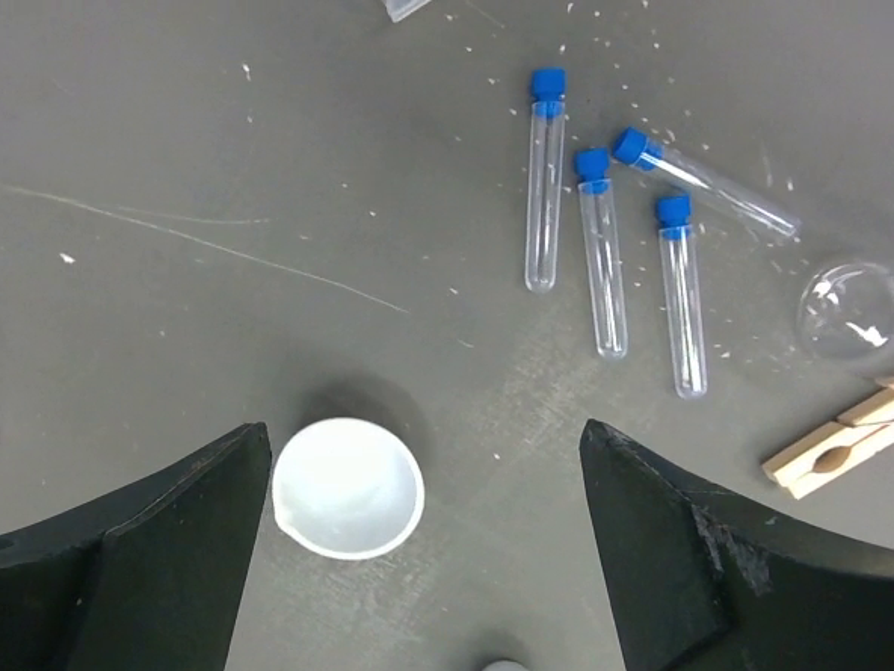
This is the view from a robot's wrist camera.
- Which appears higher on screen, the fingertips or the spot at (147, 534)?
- The fingertips are higher in the photo.
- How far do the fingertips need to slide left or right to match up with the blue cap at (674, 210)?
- Best guess: 0.102 m right.
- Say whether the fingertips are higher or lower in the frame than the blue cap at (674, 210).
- The fingertips are lower in the frame.
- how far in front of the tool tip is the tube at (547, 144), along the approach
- Approximately 0.147 m.
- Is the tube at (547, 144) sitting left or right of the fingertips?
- Going by the photo, right.
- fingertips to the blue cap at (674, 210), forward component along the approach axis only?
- Looks like 0.122 m.
